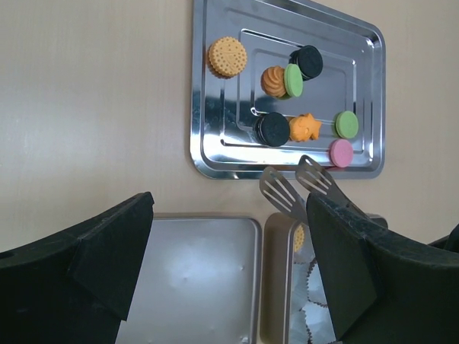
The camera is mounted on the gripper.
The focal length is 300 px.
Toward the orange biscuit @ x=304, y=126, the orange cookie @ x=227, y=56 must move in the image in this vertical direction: down.
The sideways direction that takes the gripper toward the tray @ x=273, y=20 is right.
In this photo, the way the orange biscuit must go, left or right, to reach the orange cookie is left.
